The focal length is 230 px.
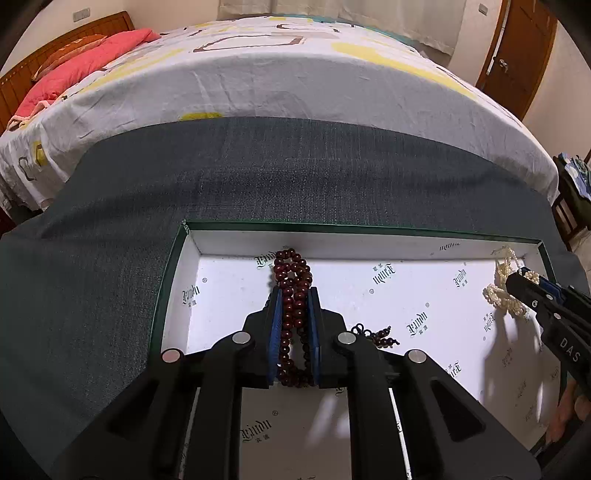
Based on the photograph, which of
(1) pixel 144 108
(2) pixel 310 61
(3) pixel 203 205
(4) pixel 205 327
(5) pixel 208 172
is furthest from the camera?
(1) pixel 144 108

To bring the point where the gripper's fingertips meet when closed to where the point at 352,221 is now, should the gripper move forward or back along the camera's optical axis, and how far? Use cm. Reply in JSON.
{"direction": "forward", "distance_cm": 5.5}

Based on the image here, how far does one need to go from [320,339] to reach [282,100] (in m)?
0.297

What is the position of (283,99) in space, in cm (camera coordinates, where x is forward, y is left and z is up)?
(26.8, 1.7, 19.0)

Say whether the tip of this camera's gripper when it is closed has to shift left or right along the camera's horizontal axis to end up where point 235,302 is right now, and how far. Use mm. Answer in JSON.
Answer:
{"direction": "left", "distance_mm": 36}

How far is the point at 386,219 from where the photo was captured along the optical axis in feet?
0.623

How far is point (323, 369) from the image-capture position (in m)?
0.066

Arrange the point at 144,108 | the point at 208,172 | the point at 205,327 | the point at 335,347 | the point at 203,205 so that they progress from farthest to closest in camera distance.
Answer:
the point at 144,108
the point at 208,172
the point at 203,205
the point at 205,327
the point at 335,347

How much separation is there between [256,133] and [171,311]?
0.717 ft

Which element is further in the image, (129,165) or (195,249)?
(129,165)

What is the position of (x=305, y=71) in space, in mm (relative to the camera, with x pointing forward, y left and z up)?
(243, -13, 222)

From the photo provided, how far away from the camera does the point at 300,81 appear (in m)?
0.252

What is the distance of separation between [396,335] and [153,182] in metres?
0.249

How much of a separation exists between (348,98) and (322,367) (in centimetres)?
31.1

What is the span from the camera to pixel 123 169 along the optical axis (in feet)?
0.682

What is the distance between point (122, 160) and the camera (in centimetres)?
21.9

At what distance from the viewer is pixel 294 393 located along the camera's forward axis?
10.3 cm

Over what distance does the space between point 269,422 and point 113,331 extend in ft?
0.385

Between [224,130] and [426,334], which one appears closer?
[426,334]

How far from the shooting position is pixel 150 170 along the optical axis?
205 millimetres

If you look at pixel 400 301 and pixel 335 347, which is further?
pixel 400 301

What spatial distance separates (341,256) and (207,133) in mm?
223

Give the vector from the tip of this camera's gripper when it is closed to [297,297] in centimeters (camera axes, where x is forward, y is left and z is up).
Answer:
(-1.1, -0.1, 0.3)

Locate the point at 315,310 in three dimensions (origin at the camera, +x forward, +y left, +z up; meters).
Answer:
(0.099, -0.009, -0.032)

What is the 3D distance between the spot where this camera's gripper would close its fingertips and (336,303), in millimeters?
25

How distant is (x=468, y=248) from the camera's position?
14.1 centimetres

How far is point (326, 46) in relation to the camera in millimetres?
285
